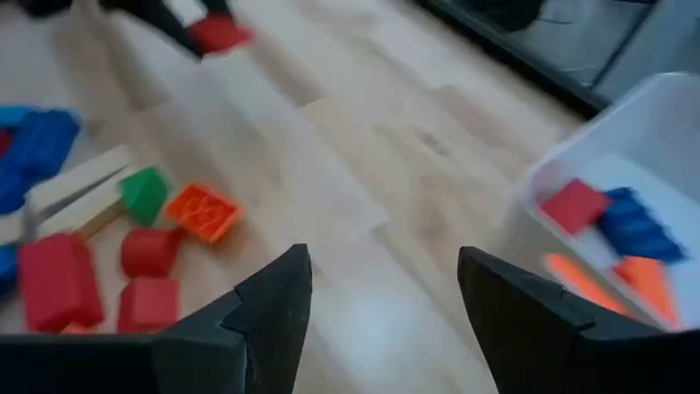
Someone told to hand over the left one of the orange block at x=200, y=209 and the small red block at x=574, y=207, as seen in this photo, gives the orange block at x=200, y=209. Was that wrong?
no
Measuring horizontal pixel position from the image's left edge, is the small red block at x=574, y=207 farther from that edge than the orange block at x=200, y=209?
yes
